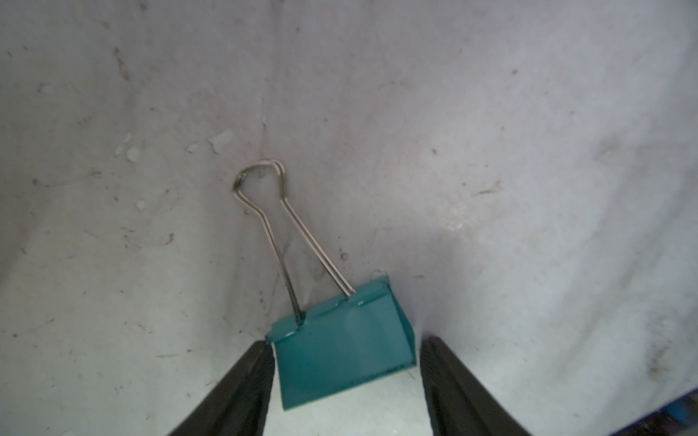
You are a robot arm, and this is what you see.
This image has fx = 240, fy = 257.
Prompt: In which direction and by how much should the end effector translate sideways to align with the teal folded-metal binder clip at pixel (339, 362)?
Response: Left by 2 mm

